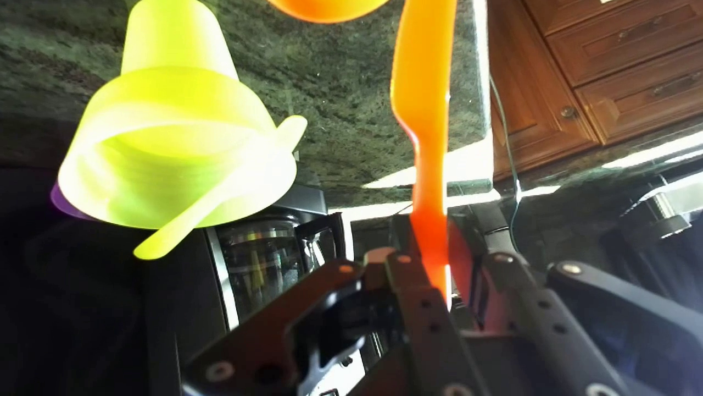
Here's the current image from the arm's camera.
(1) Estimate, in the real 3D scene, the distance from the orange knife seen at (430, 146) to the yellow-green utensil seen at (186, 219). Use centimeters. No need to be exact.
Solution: 16
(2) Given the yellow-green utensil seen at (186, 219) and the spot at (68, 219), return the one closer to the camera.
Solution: yellow-green utensil seen at (186, 219)
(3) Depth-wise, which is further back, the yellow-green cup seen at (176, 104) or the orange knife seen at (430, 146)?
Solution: yellow-green cup
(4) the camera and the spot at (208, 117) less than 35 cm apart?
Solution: yes
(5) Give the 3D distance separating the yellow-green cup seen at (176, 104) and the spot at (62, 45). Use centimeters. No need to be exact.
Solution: 17
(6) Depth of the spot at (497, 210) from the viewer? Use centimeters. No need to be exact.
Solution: 104
